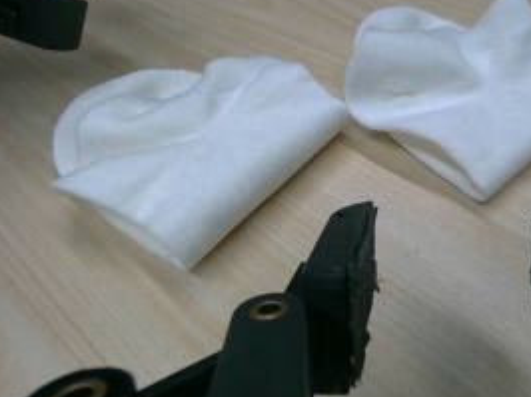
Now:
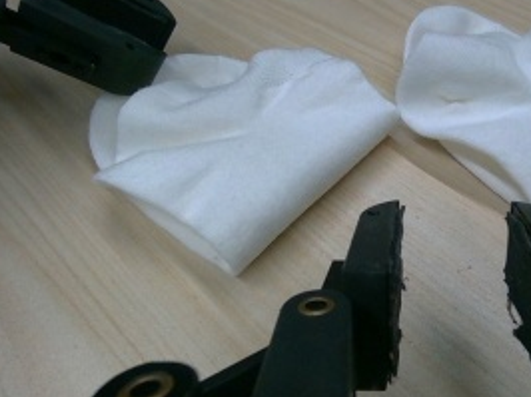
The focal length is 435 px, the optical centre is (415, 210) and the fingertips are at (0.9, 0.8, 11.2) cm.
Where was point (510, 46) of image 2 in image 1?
[455, 39]
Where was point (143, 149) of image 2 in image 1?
[100, 157]
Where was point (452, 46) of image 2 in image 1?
[394, 42]
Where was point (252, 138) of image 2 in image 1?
[203, 141]
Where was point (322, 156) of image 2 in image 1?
[270, 153]
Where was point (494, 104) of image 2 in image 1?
[441, 95]
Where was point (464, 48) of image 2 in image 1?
[406, 43]
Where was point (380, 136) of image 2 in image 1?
[331, 132]
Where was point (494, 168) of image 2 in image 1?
[439, 154]
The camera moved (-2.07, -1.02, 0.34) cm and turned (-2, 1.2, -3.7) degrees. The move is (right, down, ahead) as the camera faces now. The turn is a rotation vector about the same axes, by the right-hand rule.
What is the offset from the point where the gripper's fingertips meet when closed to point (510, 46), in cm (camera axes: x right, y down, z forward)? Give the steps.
Match in image 1: (455, 39)
Lens distortion: small
Corrected for the turn = (455, 39) rotated by (2, -1.2, 3.7) degrees = (458, 24)
Parallax in x = 458 - 510 = -52 px
Pixels from centre = 458 - 415 = 43 px
Depth = (focal length · move right - pixels from centre · move ahead) / parallax = (435 · (-2.07) - 43 · 0.34) / (-52) = (-900.45 - 14.62) / (-52) = -915.07 / (-52) = 17.6 cm
Right of the camera = (x - centre x) · depth / focal length = (510 - 415) · 17.6 / 435 = 3.8 cm
Down from the camera = (y - centre y) · depth / focal length = (46 - 210) · 17.6 / 435 = -6.6 cm
From the fingertips = (right, down, depth) - fingertips = (3.8, -6.6, 17.6) - (0.9, 0.8, 11.2) = (2.9, -7.4, 6.4) cm
If I closed now, would that point be between the fingertips? no
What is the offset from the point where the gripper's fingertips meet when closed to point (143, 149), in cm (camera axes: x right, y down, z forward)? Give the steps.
Match in image 1: (100, 157)
Lens distortion: small
Corrected for the turn = (100, 157) rotated by (2, -1.2, 3.7) degrees = (89, 120)
Parallax in x = 89 - 143 = -54 px
Pixels from centre = 89 - 415 = -326 px
Depth = (focal length · move right - pixels from centre · move ahead) / parallax = (435 · (-2.07) - (-326) · 0.34) / (-54) = (-900.45 - (-110.84)) / (-54) = -789.61 / (-54) = 14.6 cm
Right of the camera = (x - centre x) · depth / focal length = (143 - 415) · 14.6 / 435 = -9.1 cm
Down from the camera = (y - centre y) · depth / focal length = (149 - 210) · 14.6 / 435 = -2.0 cm
From the fingertips = (right, down, depth) - fingertips = (-9.1, -2.0, 14.6) - (0.9, 0.8, 11.2) = (-10.0, -2.8, 3.4) cm
If I closed now, would that point be between the fingertips? no
